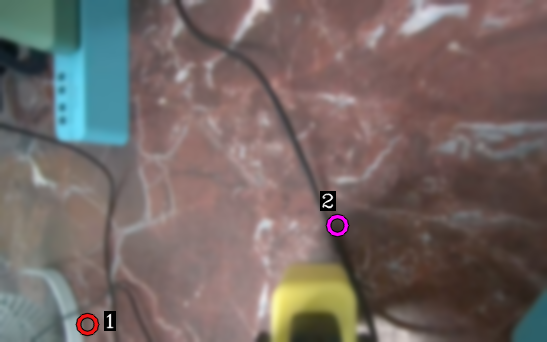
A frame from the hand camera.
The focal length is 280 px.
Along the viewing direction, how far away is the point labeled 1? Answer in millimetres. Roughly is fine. 295 mm
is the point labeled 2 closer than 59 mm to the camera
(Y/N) N
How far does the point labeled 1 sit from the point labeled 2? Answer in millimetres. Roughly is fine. 295 mm
